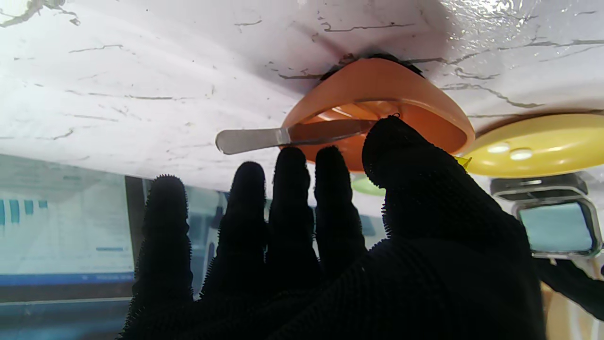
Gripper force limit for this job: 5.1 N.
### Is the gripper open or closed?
Open, with fingers spread

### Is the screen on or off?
On

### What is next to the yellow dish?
The orange bowl is next to the yellow dish.

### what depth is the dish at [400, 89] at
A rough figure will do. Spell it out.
Ten centimetres

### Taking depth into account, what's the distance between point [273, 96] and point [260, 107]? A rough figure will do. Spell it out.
Two centimetres

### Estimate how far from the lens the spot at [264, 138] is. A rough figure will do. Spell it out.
Twelve centimetres

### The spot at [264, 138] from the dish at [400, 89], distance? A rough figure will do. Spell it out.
Six centimetres

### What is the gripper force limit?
The gripper force limit is 5.1 N.

